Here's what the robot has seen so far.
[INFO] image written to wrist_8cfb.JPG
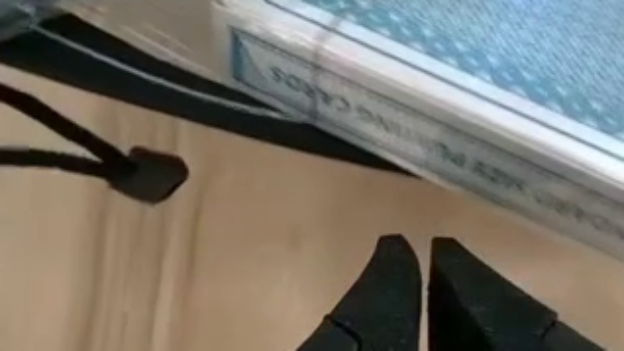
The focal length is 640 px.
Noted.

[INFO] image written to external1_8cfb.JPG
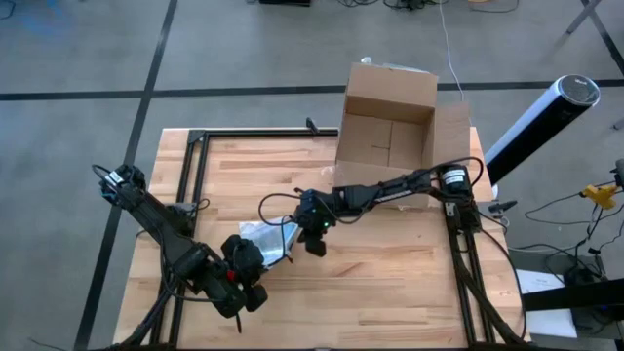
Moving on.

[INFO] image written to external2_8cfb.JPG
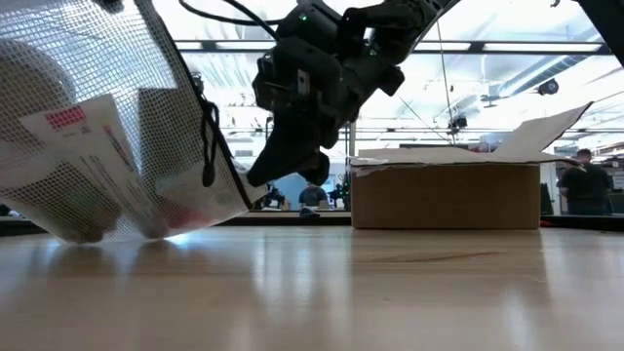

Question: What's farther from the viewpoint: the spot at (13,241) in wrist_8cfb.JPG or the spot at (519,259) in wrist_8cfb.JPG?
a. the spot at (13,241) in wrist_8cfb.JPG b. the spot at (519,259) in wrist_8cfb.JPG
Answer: a.

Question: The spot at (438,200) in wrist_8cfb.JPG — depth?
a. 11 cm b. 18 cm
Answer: b.

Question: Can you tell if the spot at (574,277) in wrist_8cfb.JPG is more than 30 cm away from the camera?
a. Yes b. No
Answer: b.

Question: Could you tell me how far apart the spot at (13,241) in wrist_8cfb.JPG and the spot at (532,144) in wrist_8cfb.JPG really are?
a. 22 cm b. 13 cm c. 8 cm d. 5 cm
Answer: a.

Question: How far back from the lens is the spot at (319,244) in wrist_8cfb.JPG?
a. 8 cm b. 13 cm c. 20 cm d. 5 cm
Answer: c.

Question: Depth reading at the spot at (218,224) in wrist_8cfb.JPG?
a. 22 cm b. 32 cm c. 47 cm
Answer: a.

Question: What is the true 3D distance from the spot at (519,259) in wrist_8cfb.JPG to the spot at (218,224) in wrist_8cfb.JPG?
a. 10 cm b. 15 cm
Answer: a.

